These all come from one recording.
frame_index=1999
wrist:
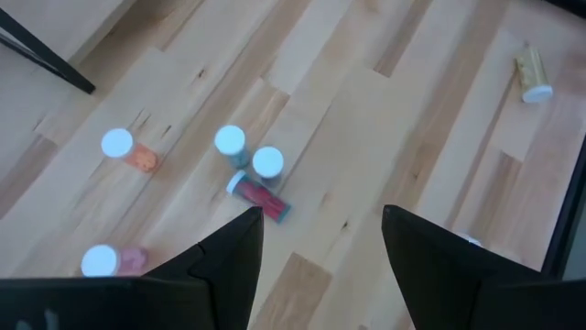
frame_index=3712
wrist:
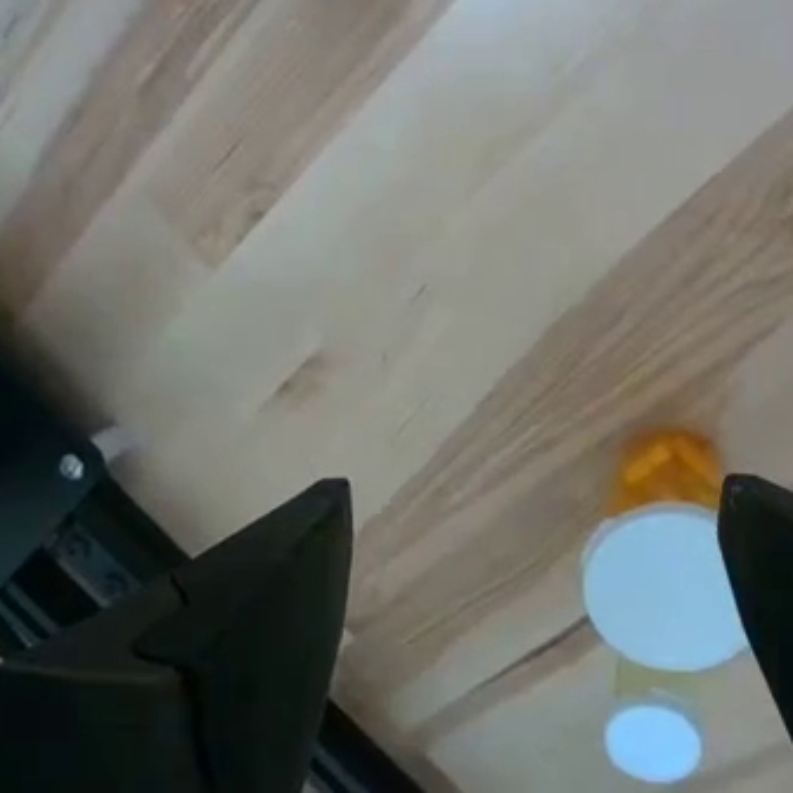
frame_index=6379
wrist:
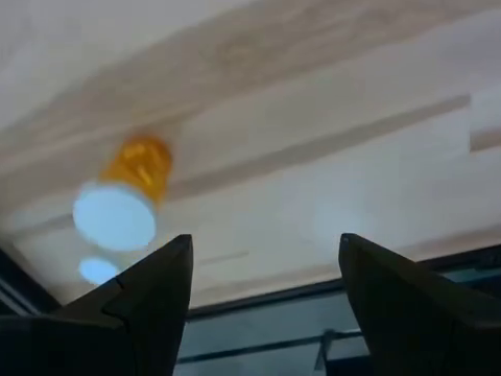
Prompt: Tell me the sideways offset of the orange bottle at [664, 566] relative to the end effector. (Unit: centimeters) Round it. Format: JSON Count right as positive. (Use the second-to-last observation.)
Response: {"right_cm": 4}

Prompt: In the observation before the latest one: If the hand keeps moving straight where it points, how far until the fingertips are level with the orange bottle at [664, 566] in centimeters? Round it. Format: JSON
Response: {"result_cm": 6}

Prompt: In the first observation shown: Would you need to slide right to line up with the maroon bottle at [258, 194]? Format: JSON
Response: {"result": false}

